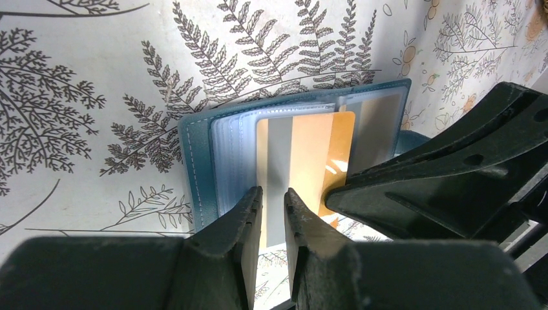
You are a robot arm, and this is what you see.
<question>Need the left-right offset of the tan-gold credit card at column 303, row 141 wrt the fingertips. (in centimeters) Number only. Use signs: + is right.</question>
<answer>+1.7</answer>
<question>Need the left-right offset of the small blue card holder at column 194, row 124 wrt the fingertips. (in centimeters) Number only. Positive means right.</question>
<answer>-3.2</answer>
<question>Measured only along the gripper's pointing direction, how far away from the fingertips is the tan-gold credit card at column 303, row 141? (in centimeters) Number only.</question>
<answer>1.9</answer>
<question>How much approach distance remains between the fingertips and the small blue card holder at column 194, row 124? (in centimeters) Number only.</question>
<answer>0.6</answer>
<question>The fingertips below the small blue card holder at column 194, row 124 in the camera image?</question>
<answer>yes</answer>
